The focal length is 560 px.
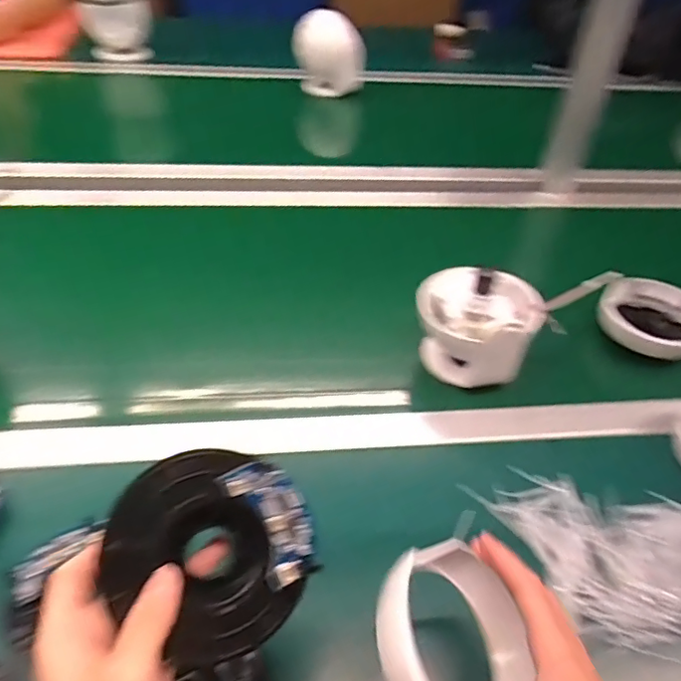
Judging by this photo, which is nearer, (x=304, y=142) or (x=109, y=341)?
(x=109, y=341)

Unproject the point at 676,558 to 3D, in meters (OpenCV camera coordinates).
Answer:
(0.277, 0.179, 0.429)

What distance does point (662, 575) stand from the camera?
1.370ft

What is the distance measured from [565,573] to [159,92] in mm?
1323

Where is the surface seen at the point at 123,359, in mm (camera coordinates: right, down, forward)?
(-421, 42, 1118)

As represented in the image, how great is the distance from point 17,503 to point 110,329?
675 mm

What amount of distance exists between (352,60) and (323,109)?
4.75 inches

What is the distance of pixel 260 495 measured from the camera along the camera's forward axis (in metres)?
0.282

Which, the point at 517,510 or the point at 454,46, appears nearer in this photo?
the point at 517,510

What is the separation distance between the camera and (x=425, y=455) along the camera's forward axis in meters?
0.482

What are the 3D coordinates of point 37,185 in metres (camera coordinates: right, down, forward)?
(-0.451, -0.227, 0.891)

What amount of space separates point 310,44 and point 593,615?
1106mm

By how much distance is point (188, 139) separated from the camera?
1402 mm

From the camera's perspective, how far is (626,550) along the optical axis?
43.3 centimetres

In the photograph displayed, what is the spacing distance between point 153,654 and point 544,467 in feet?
1.224

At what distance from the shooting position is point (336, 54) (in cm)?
113.2

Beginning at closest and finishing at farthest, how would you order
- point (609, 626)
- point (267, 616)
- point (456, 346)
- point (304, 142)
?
point (267, 616) → point (609, 626) → point (456, 346) → point (304, 142)

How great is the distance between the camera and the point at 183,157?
143.3 cm

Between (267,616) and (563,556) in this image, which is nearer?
(267,616)

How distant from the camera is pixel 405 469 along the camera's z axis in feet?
1.603

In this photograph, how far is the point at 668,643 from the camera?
380 millimetres

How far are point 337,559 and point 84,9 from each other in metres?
1.257

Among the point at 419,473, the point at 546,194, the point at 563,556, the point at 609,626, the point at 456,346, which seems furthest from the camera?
the point at 546,194
